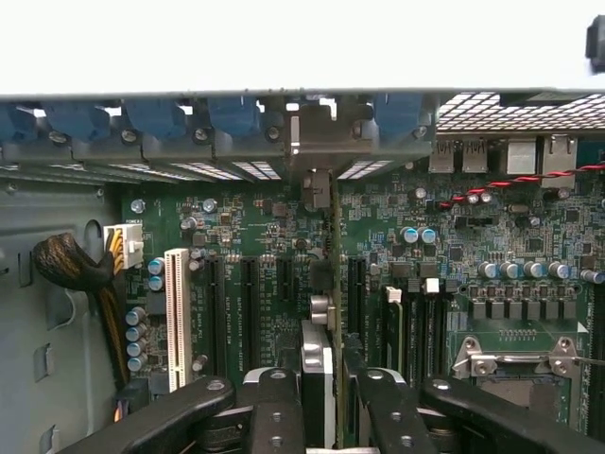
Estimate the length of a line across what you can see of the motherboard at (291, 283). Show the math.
Actual size ≈ 27.4 cm
Edge pixels: (126, 274), (593, 302)
Size in pixels = sqrt((593 - 126)^2 + (302 - 274)^2) = 468 px
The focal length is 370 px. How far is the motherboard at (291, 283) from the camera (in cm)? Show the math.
Distance = focal length * actual size / size in pixels = 370 * 27.4 / 468 = 21.7 cm
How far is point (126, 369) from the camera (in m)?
0.217
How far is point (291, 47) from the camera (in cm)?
6.2
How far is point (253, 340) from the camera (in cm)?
21.8
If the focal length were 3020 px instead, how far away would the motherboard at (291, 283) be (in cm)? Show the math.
Distance = focal length * actual size / size in pixels = 3020 * 27.4 / 468 = 176.8 cm
